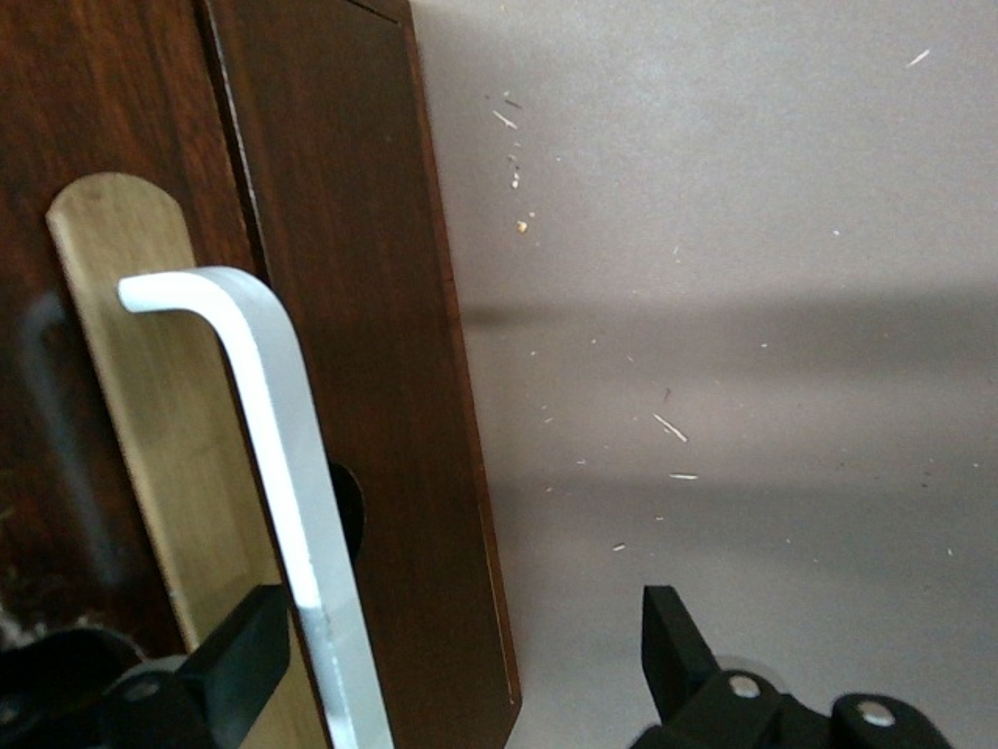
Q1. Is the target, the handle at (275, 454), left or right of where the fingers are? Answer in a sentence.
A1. The handle at (275, 454) is positioned to the gripper's left.

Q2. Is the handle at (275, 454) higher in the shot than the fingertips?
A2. Yes.

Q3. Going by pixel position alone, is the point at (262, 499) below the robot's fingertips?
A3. No.

